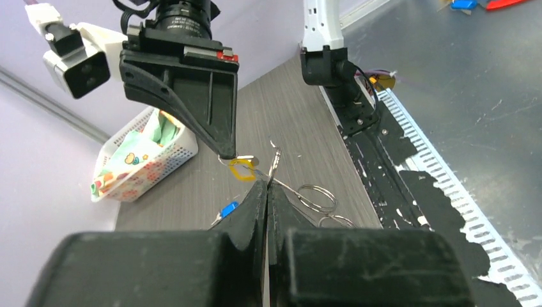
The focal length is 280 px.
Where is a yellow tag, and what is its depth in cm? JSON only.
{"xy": [241, 165], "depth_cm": 26.2}
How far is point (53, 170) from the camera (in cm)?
77.3
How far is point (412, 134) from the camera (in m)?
0.488
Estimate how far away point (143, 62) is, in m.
0.233
